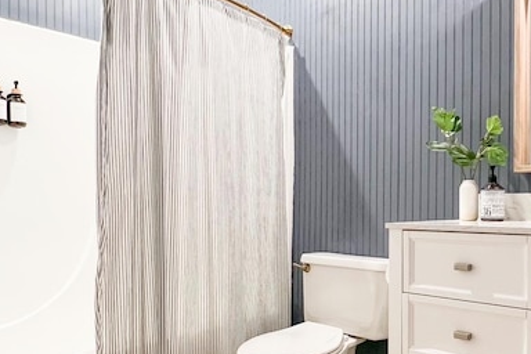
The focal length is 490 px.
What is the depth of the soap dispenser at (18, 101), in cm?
232.4
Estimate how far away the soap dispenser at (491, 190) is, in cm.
173.0
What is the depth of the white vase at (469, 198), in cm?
182.0
